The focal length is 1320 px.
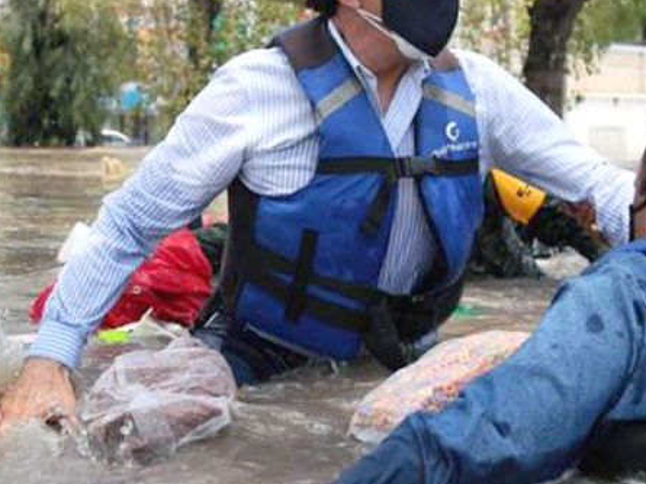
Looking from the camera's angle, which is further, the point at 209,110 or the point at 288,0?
the point at 288,0

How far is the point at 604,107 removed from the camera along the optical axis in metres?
46.5

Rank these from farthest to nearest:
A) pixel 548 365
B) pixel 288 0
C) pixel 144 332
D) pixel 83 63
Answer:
pixel 83 63
pixel 288 0
pixel 144 332
pixel 548 365

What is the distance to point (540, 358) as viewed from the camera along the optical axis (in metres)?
2.47

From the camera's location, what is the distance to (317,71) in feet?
10.5

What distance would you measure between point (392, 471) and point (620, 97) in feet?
152

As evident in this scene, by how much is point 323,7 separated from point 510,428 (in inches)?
52.0

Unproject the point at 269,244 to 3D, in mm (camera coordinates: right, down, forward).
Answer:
(-134, 4, 3302)

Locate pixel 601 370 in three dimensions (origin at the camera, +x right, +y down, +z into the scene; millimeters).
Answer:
(510, 233, 2487)

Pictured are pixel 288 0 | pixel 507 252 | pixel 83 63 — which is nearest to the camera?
pixel 507 252

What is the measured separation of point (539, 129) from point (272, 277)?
2.81 feet

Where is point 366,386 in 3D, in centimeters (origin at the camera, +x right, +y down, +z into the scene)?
(12, 40, 373)

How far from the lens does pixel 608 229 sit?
11.8ft

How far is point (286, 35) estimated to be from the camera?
329 centimetres

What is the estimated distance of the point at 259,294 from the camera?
3.42 metres

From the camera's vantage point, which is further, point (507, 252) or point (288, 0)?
point (288, 0)

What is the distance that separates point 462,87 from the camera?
340cm

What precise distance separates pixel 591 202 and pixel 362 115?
2.53ft

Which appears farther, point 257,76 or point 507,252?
point 507,252

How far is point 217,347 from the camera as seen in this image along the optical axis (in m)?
3.67

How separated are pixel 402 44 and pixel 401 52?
47 mm

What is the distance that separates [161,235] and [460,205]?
757 millimetres

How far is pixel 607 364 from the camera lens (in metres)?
2.49
